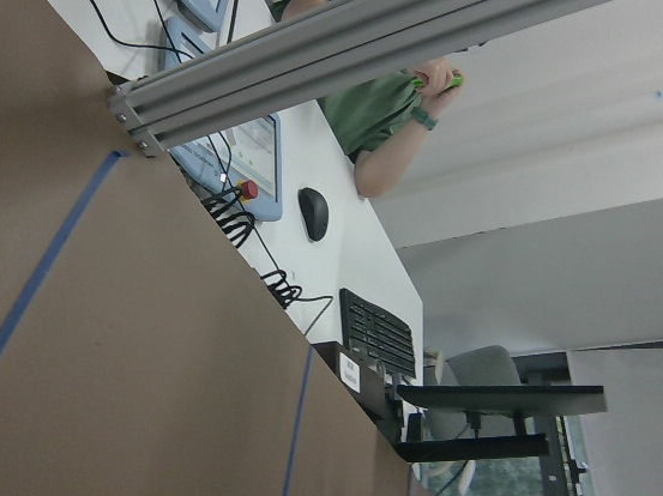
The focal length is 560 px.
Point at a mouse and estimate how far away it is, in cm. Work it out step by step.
Position in the image: (312, 204)
Opposite edges: (308, 186), (322, 236)
Apparent size = √((322 − 308)² + (236 − 186)²) = 52 px
Real size ≈ 10.3 cm
Depth = focal length × real size ÷ apparent size = 560 × 10.3 ÷ 52 = 110.9 cm
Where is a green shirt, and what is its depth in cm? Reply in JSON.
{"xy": [366, 114], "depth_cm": 138.9}
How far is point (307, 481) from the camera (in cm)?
70.3
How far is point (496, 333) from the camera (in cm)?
273.5
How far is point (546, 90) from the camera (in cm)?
248.6
